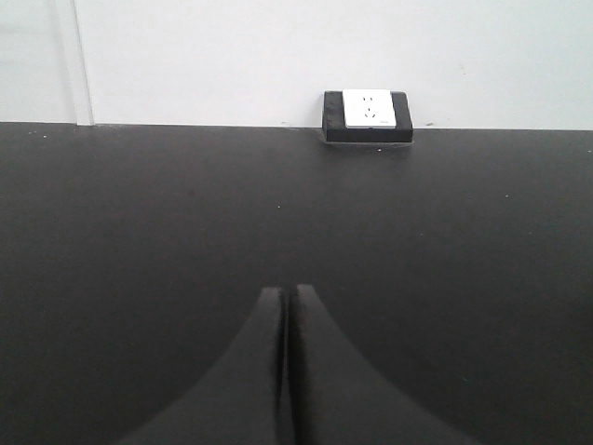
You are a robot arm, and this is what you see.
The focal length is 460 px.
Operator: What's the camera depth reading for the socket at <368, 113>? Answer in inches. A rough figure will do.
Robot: 31
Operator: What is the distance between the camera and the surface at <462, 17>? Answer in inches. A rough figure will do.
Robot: 31
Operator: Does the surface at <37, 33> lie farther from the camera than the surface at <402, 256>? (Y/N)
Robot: Y
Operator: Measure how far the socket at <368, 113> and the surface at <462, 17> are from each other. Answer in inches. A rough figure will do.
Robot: 9
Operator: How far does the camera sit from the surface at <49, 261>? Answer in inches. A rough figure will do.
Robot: 17
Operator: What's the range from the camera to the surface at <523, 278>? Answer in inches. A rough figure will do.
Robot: 17
